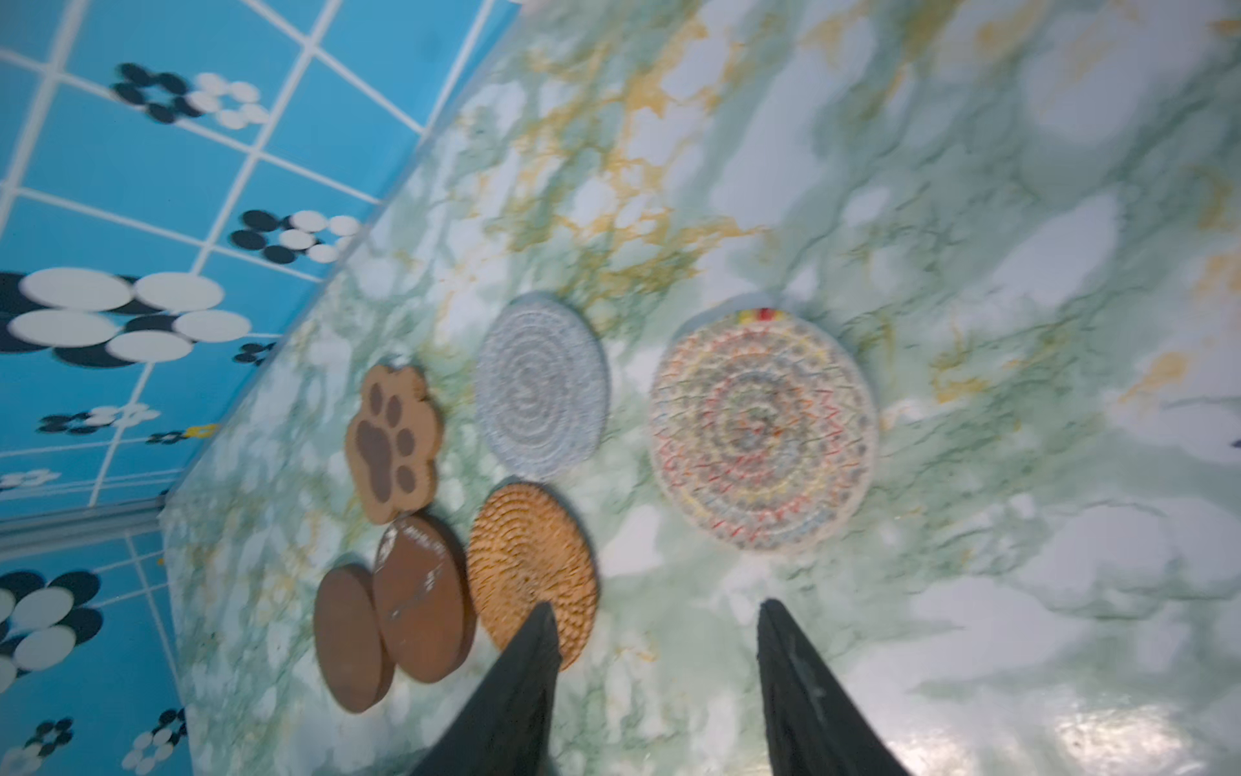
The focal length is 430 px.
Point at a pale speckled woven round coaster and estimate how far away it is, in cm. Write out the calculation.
Pixel: (761, 431)
Edge pixels: (737, 546), (786, 312)
Apparent size = √((786 − 737)² + (546 − 312)²) = 239 px
Physical size ≈ 10.4 cm
Distance from the camera = focal length × physical size / apparent size = 430 × 10.4 / 239 = 18.7 cm
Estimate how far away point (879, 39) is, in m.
0.18
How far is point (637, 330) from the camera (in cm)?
23.6
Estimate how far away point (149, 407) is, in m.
0.51
